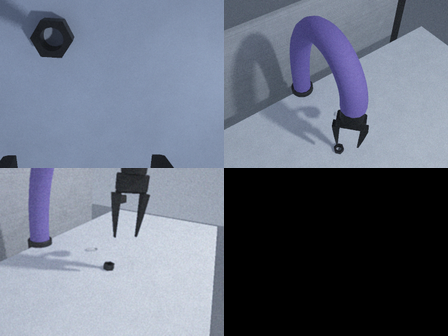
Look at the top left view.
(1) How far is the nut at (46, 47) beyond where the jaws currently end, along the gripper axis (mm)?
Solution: about 108 millimeters
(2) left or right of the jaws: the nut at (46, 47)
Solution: left
